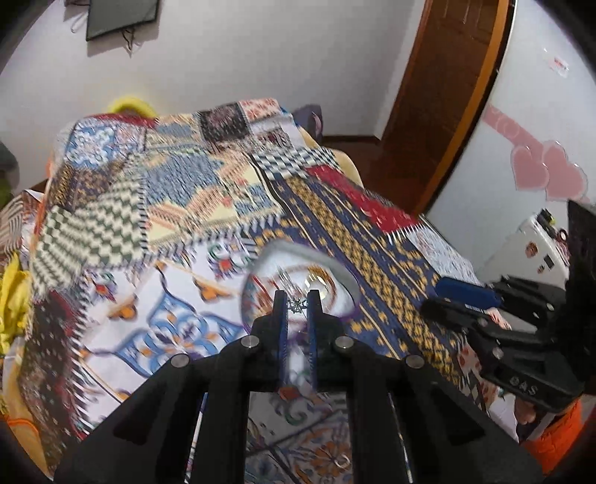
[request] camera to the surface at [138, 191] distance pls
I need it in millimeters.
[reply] 253
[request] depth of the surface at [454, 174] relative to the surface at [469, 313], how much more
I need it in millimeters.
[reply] 834
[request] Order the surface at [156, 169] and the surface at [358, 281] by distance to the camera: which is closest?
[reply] surface at [358, 281]
